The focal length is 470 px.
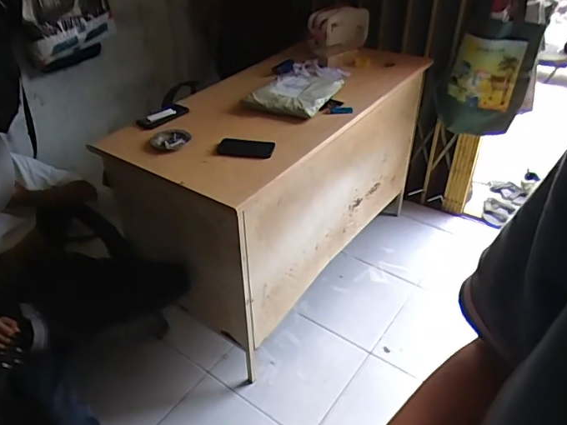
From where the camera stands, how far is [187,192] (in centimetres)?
113.0

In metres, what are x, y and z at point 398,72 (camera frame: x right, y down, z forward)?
(0.418, -0.511, 1.732)

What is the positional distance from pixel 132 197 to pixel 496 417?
111.8cm

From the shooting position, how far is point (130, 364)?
154.7cm

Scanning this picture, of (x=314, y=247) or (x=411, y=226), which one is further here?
(x=411, y=226)

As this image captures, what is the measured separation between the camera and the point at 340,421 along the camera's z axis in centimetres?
140.4

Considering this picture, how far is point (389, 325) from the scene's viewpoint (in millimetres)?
1708

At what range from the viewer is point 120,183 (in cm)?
132.0

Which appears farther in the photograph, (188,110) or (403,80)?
(403,80)

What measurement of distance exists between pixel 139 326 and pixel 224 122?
2.511ft

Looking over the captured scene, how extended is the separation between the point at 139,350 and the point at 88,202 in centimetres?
53.5

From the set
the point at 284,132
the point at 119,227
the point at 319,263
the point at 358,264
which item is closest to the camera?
the point at 284,132

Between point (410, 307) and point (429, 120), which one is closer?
point (410, 307)

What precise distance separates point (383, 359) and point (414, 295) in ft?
1.14

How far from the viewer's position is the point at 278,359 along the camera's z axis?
62.28 inches

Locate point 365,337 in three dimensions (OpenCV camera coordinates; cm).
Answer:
(29.0, 44.2, 167.2)

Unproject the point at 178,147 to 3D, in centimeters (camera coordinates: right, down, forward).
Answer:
(-29.2, -17.8, 126.9)

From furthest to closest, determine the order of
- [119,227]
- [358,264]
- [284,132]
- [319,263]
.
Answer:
[358,264] > [319,263] > [119,227] > [284,132]

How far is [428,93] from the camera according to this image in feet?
6.22

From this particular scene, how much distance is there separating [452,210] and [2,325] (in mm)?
1852

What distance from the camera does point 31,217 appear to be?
4.414 feet

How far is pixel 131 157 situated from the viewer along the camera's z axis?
3.975 ft

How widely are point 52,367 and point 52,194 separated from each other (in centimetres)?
52.5
